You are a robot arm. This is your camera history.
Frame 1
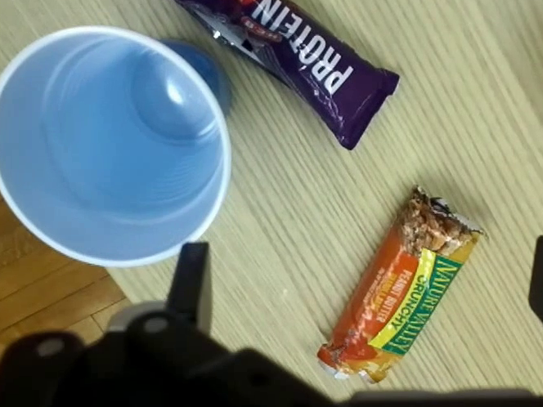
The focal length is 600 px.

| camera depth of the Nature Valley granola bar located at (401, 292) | 33.1 cm |
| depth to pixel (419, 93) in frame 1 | 32.0 cm |
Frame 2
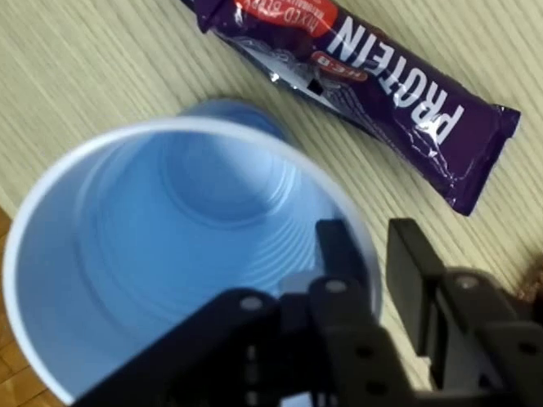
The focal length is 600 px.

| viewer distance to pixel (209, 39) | 24.9 cm |
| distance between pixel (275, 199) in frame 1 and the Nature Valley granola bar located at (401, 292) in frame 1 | 8.8 cm |
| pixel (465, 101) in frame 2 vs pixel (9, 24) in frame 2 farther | pixel (9, 24) in frame 2 |
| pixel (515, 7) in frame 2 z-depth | 23.4 cm |
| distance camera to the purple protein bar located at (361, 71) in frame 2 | 21.1 cm |
